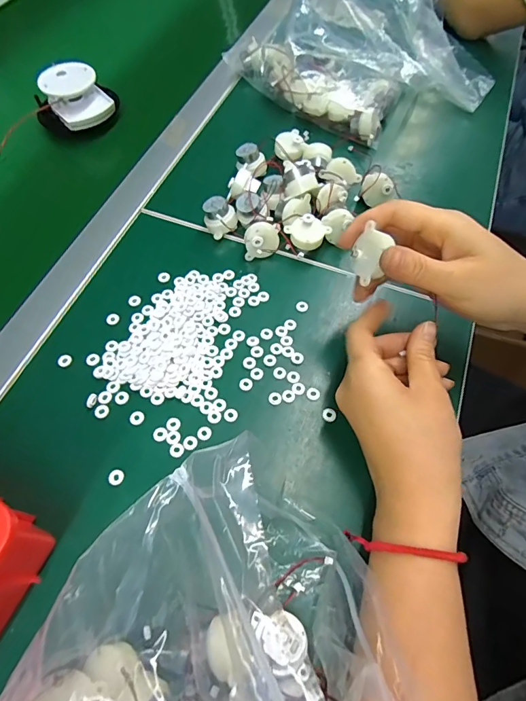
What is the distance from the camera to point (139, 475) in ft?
0.97

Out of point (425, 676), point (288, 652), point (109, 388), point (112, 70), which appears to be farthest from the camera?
point (112, 70)

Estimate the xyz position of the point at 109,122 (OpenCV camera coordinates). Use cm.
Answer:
(-18.6, -27.6, 49.0)

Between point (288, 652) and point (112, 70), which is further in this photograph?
point (112, 70)

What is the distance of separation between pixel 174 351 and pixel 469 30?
2.101 feet

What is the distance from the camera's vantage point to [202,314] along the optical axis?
14.26 inches

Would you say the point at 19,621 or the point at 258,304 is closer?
the point at 19,621

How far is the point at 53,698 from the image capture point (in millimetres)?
202

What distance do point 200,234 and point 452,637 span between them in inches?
14.74

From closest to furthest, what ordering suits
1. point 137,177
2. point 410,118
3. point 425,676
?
point 425,676, point 137,177, point 410,118

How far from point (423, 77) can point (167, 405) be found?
46.1 centimetres

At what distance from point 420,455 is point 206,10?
1.55m

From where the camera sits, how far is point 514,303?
0.27 meters

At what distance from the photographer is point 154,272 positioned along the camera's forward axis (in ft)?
1.27

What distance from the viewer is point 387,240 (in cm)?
27.8

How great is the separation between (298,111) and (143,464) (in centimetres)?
44.6

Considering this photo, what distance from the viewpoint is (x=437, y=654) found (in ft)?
0.66

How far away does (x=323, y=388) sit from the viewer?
334 millimetres

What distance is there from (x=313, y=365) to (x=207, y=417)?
0.323ft

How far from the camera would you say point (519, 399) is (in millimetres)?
508

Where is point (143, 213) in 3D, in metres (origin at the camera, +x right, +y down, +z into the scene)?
(-0.126, -0.143, 0.423)

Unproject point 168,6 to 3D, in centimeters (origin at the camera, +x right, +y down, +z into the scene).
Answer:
(-29.6, -107.3, 126.1)

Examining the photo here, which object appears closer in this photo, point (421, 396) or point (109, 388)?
point (421, 396)
